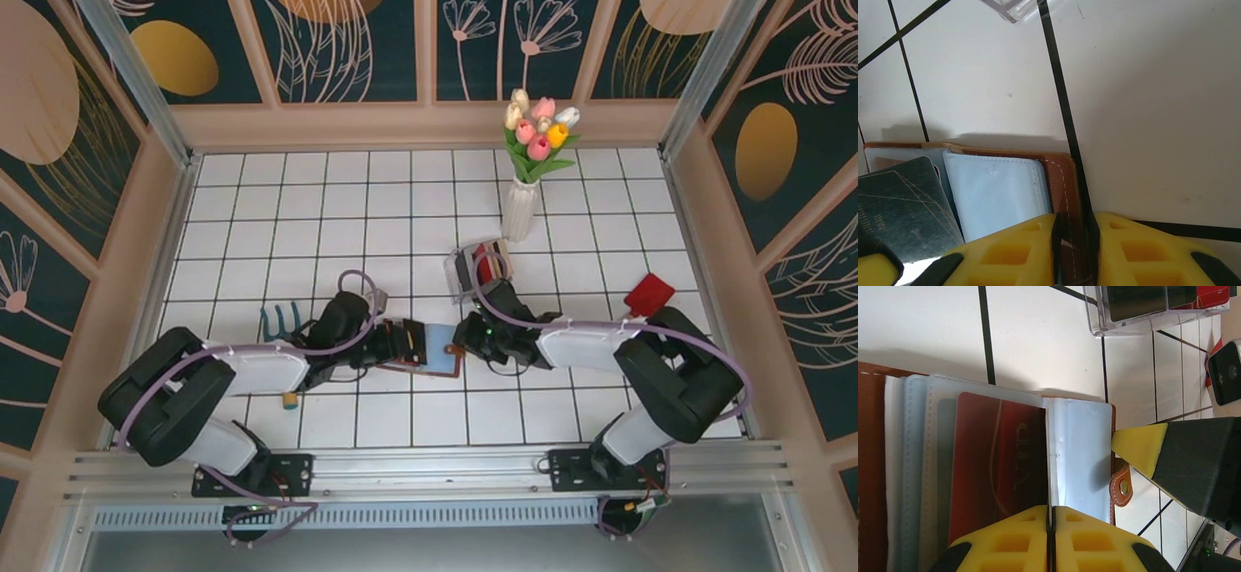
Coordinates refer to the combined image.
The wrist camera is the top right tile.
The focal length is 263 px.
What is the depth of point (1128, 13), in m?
0.07
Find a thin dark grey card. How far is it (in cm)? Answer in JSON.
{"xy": [901, 200], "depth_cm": 13.0}
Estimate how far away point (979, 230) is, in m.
0.12
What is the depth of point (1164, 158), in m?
0.07
